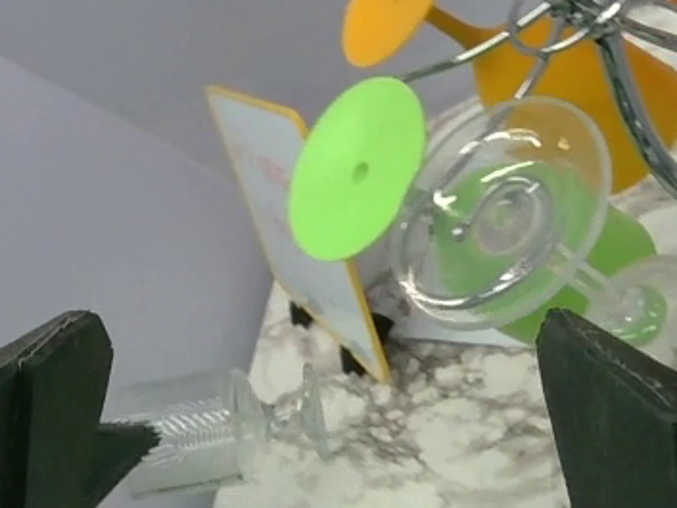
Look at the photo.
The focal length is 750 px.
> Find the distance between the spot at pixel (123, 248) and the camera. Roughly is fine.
101 centimetres
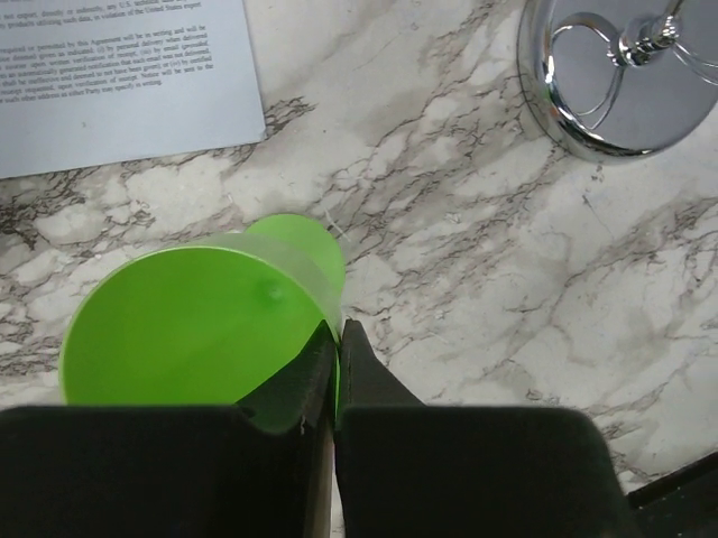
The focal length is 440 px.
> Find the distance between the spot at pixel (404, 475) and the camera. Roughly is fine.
3 centimetres
